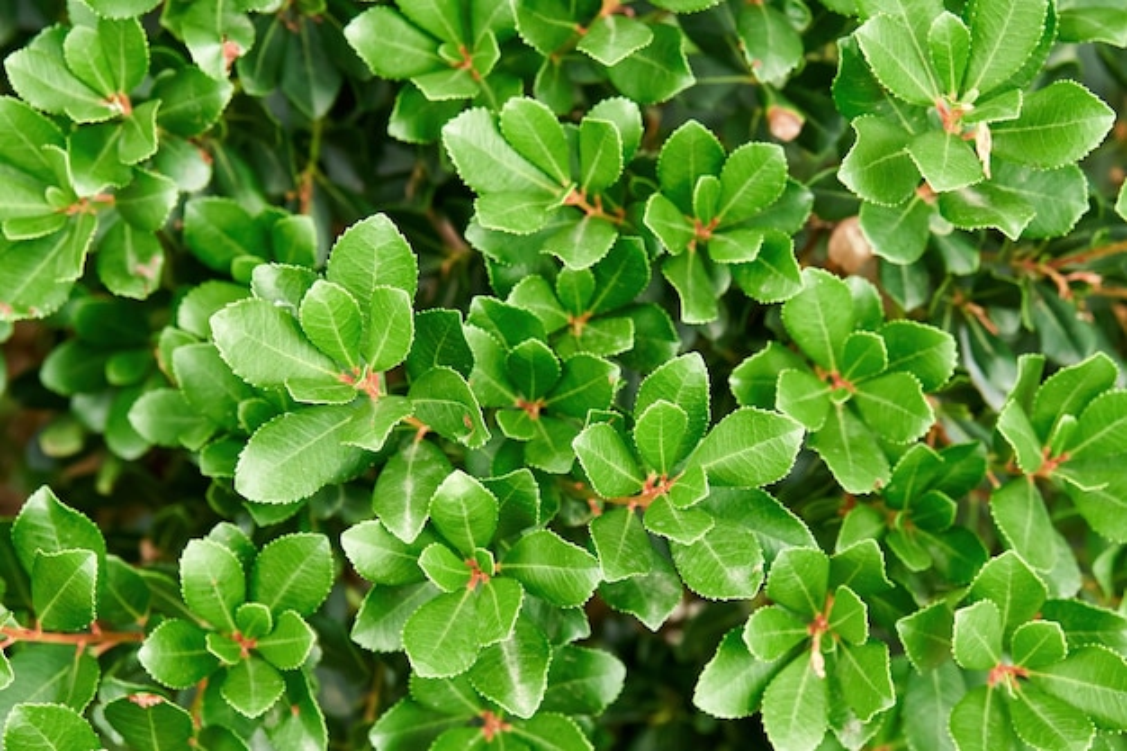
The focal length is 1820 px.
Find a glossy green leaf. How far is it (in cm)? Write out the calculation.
Location: (515, 670)
Edge pixels: (501, 706), (530, 624)
Size in pixels = √((530 - 501)² + (706 - 624)²) = 87 px
Physical size ≈ 2.9 cm
Distance from the camera = focal length × physical size / size in pixels = 1820 × 2.9 / 87 = 60.7 cm
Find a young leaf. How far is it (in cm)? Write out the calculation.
Location: (299, 456)
Edge pixels: (234, 483), (350, 434)
Size in pixels = √((350 - 234)² + (483 - 434)²) = 126 px
Physical size ≈ 4.1 cm
Distance from the camera = focal length × physical size / size in pixels = 1820 × 4.1 / 126 = 59.2 cm
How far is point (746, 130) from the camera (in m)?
0.722
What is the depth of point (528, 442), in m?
0.622
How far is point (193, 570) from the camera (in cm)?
60.4
